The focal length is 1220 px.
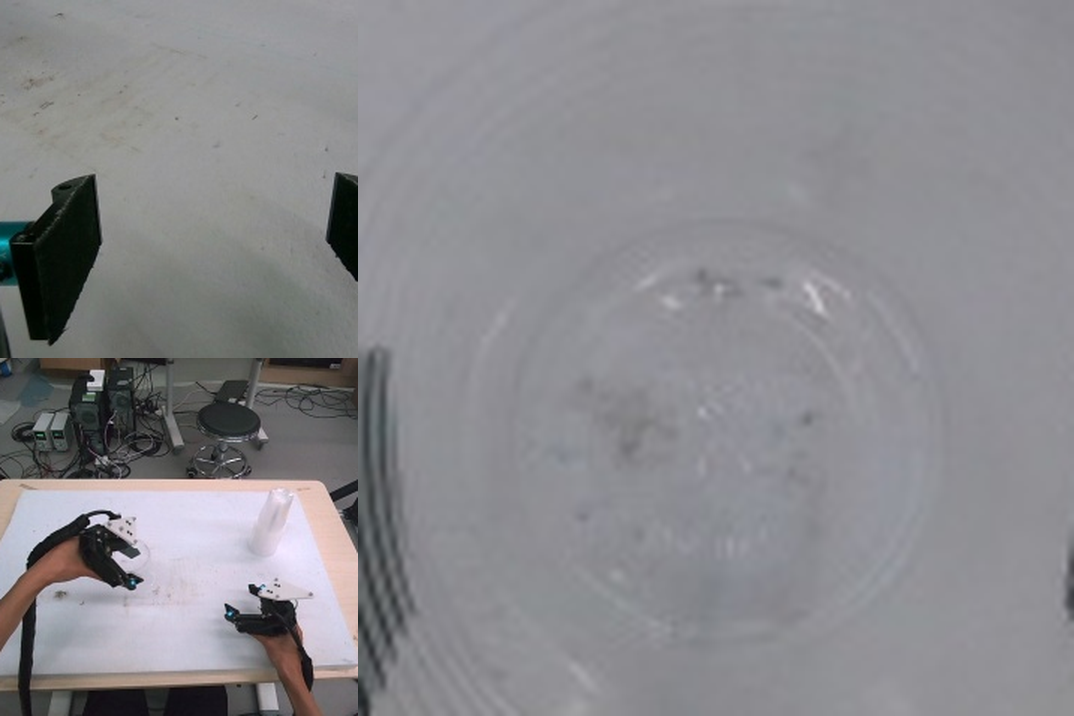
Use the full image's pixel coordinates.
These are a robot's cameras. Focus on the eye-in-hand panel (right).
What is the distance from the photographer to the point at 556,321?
0.14 meters

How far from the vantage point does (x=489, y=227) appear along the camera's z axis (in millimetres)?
145

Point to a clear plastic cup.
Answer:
(791, 92)

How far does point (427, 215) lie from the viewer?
145 mm

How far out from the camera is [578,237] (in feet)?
0.47

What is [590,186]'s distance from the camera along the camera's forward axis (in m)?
0.15

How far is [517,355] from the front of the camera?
0.456ft

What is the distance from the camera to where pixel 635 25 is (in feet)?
0.50
